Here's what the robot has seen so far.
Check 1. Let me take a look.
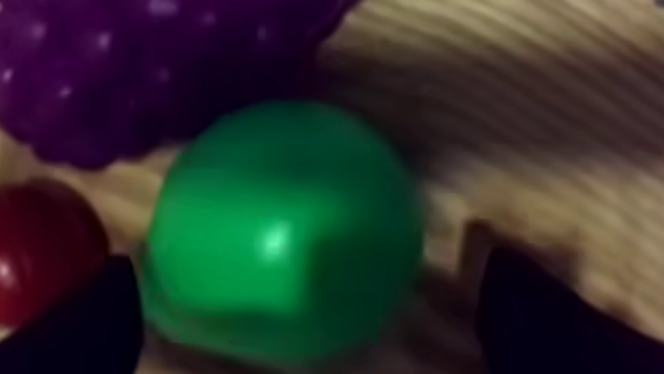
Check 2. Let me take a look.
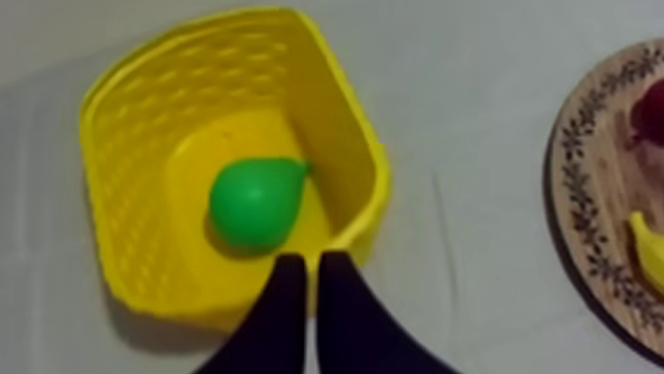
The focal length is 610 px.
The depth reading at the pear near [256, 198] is 0.441 m.
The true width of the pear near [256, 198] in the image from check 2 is 0.068 m.
